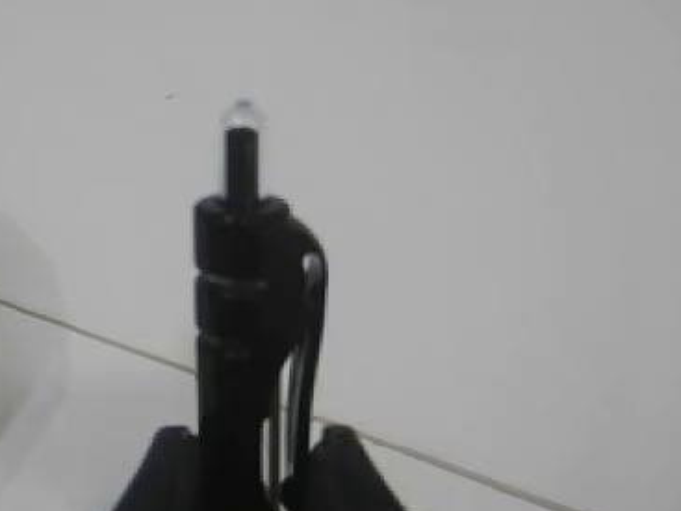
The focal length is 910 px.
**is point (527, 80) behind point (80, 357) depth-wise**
yes

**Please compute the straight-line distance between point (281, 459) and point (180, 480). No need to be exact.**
around 2 centimetres

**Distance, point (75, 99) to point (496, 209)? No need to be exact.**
around 23 centimetres

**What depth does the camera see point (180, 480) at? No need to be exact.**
around 10 centimetres

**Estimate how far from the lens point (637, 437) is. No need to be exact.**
around 36 centimetres

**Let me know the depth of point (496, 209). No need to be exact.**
around 45 centimetres

